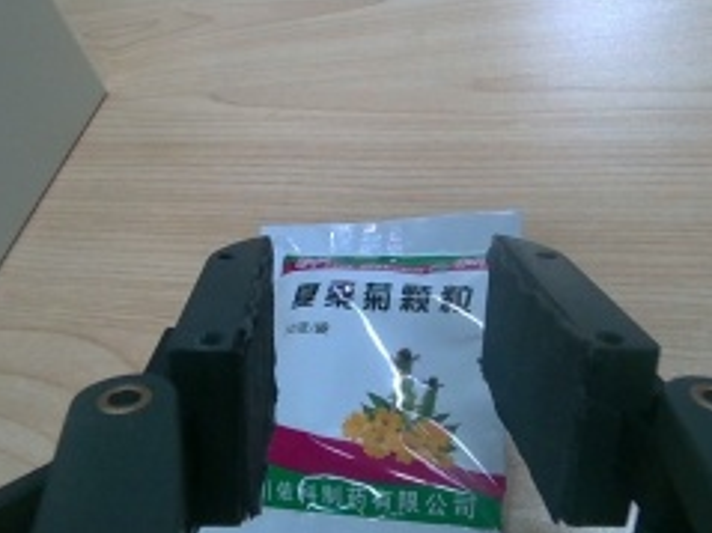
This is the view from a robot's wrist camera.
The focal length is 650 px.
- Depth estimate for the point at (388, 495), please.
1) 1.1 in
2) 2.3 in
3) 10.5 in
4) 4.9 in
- 4
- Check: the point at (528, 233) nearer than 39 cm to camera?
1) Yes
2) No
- 1
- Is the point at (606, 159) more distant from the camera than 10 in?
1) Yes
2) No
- 2
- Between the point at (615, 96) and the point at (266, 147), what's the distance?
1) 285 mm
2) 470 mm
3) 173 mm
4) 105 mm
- 4
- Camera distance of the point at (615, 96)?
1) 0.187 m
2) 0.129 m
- 1
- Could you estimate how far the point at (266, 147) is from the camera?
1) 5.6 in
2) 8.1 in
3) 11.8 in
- 2
